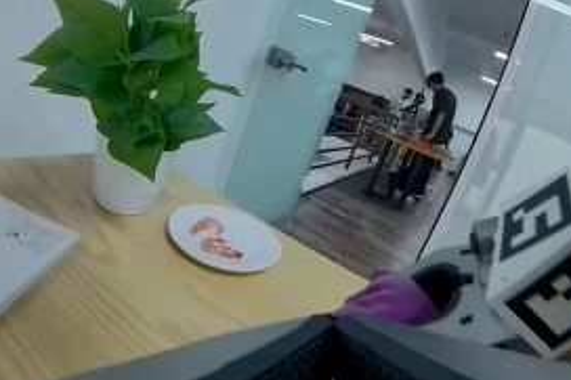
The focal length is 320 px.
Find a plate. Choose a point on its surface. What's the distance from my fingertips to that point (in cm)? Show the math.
Where the fingertips would meet: at (350, 307), depth ≈ 11.0 cm
Plate: at (221, 238), depth ≈ 40.1 cm
Ahead = object depth - fingertip depth = 40.1 - 11.0 = 29.1 cm
Right of the fingertips ≈ -15.0 cm
Down from the fingertips ≈ 4.8 cm
Total distance = sqrt(ahead^2 + right^2 + down^2) = sqrt(29.1^2 + (-15.0)^2 + 4.8^2) = 33.1 cm
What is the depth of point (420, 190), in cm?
355.7
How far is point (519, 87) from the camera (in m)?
1.591
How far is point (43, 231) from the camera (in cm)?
24.5
